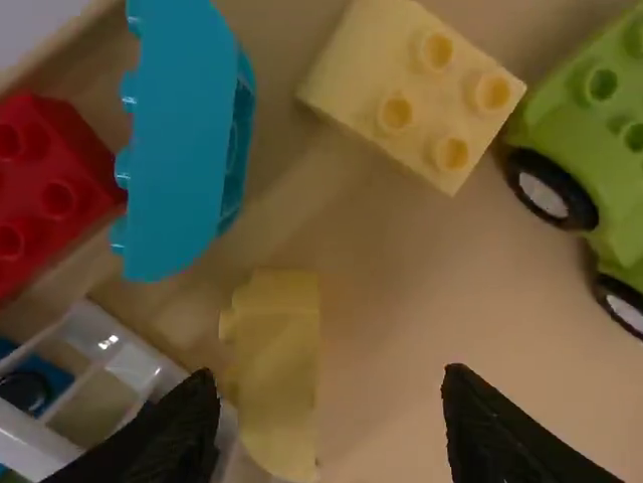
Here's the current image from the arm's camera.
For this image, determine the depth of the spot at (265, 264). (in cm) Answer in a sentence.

Along the camera's viewing axis, the spot at (265, 264) is 12.1 centimeters out.

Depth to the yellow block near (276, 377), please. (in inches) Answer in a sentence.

The distance between the lens and the yellow block near (276, 377) is 3.8 inches.

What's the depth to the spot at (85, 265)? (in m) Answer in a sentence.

Looking through the camera, the spot at (85, 265) is about 0.118 meters away.

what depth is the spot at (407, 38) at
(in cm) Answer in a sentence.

The camera sees the spot at (407, 38) at a depth of 9.1 centimeters.

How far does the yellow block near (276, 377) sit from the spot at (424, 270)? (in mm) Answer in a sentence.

The straight-line distance between the spot at (424, 270) and the yellow block near (276, 377) is 56 millimeters.

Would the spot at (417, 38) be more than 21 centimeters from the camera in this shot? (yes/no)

no

